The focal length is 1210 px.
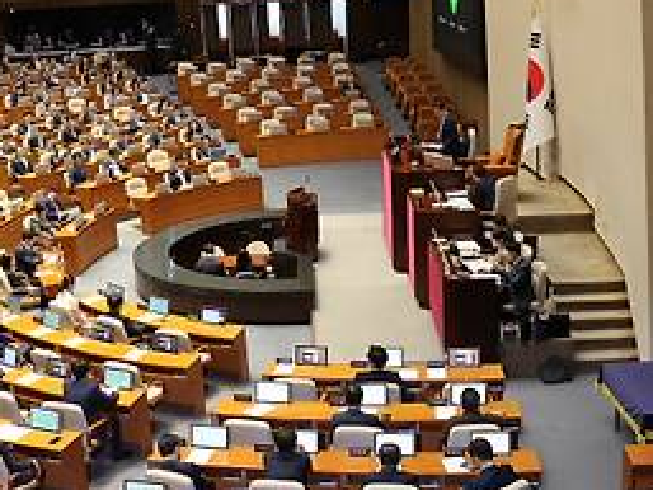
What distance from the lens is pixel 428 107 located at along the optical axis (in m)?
28.7

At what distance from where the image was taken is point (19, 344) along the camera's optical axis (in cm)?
1520

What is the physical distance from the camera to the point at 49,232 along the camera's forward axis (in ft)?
66.0

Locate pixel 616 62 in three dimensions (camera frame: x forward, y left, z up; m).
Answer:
(14.22, -3.33, 2.09)

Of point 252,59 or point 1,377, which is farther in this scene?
point 252,59

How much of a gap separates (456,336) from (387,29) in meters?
25.1

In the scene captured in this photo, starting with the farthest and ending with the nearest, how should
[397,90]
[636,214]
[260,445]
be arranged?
[397,90]
[636,214]
[260,445]

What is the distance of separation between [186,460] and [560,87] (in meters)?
9.15

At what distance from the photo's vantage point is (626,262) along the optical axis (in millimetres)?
14637

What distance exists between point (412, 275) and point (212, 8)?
22189 mm

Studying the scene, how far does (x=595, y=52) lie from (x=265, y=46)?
78.6 feet

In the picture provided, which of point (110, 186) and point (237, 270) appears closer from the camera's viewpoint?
point (237, 270)

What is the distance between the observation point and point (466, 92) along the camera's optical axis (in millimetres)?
27913

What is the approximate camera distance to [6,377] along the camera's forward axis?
13.6 m

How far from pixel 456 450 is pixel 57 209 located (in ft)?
39.2

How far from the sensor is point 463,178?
18.5 m

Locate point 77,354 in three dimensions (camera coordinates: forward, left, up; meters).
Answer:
(14.43, 3.01, -1.32)

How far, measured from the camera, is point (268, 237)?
21.2m

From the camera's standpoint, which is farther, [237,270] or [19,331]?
[237,270]

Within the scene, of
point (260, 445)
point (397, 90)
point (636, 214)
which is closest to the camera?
point (260, 445)

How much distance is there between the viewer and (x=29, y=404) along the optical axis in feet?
43.5

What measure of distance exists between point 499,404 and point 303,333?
4.92m

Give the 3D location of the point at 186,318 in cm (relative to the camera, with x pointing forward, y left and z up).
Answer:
(1646, 192, -101)
